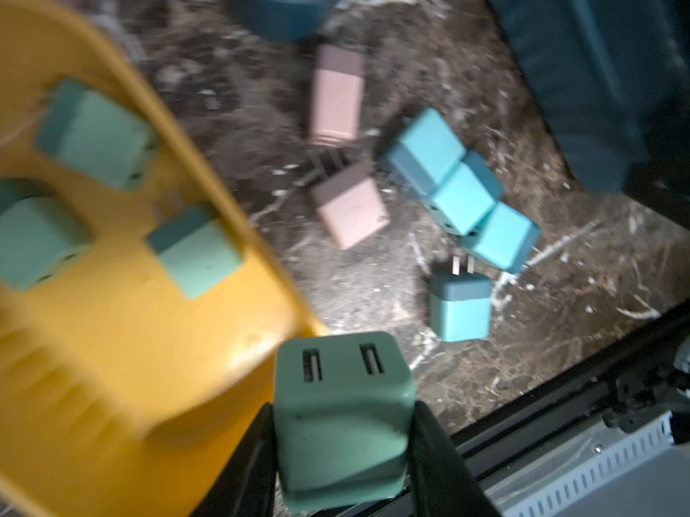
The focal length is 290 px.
depth of pixel <355, 366>
Round it. Use a full sentence. Answer: Pixel <355, 366> is at a depth of 8 cm.
Find the depth of pixel <437, 205>. Round it. Use a full sentence. Answer: The range from the camera to pixel <437, 205> is 21 cm.
I want to know how far pixel <665, 306> is from the camera. Round it. Use a full sentence. Answer: The camera sees pixel <665, 306> at a depth of 31 cm.
For this image, is the camera closer to pixel <573, 366> or not, when compared with pixel <350, 146>? (Y/N) Answer: N
Measure how far pixel <573, 366> and pixel <324, 258> are from each other. Round it. Use a full sentence. Answer: From pixel <573, 366> to pixel <324, 258> it is 27 cm.
Give me the depth of pixel <324, 148>. Round it. Use a full sentence. Answer: The distance between the lens and pixel <324, 148> is 20 cm.
Find the distance between pixel <324, 258> and the camera. Round it. Use a full sentence. Answer: Measured from the camera, pixel <324, 258> is 22 cm away.
